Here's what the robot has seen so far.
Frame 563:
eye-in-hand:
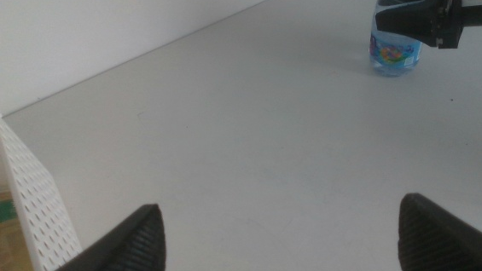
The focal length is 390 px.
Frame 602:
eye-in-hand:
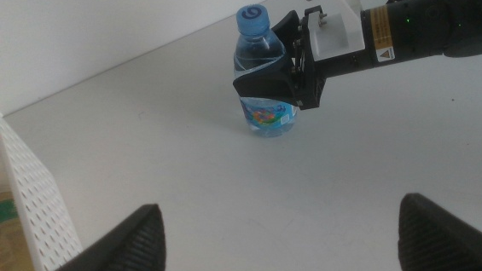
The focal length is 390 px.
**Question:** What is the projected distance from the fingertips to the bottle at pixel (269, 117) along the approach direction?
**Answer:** 30.5 cm.

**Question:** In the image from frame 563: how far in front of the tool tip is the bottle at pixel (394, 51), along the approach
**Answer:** 37.8 cm.

